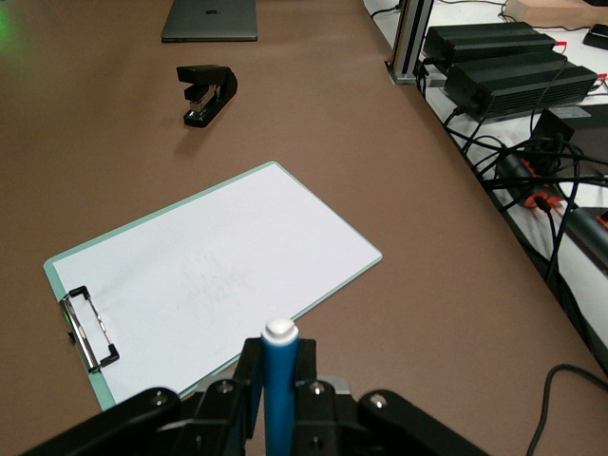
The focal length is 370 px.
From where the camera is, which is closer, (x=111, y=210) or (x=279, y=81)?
(x=111, y=210)

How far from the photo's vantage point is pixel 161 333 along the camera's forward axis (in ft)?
1.14

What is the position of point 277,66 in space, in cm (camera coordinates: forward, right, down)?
(74.9, -5.8, -33.3)

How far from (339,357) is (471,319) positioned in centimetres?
14.6

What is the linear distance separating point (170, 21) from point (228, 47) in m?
0.18

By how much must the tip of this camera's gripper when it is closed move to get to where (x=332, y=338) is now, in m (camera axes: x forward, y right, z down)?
(0.191, 0.037, 0.046)

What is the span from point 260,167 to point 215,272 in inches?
7.40

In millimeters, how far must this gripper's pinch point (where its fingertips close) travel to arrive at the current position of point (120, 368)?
230

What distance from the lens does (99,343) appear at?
33.4 cm

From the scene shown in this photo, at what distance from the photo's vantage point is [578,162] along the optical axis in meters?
0.45

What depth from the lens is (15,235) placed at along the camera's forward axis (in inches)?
16.60

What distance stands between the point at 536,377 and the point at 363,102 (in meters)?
0.51

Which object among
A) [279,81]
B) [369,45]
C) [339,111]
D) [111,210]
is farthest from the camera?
[369,45]

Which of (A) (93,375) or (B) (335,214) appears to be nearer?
(A) (93,375)

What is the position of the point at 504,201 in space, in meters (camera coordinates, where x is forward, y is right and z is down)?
(0.515, 0.280, -0.039)

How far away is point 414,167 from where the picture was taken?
54.4 cm

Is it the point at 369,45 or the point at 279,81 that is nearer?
the point at 279,81

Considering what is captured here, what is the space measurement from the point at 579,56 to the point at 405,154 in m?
0.64

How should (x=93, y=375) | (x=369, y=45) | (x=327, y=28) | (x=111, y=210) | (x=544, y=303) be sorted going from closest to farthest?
(x=93, y=375), (x=544, y=303), (x=111, y=210), (x=369, y=45), (x=327, y=28)

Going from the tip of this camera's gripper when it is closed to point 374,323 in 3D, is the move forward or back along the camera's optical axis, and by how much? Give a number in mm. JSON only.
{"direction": "forward", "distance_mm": 204}

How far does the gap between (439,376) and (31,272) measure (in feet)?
1.40

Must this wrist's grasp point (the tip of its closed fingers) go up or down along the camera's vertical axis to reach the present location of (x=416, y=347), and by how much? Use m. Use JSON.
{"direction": "down", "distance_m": 0.054}

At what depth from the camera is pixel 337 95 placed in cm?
67.8

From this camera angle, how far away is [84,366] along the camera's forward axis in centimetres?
32.5

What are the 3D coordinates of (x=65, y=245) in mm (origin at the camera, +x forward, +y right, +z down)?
(416, -275, 18)

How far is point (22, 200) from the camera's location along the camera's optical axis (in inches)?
18.11

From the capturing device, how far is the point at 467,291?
400 millimetres
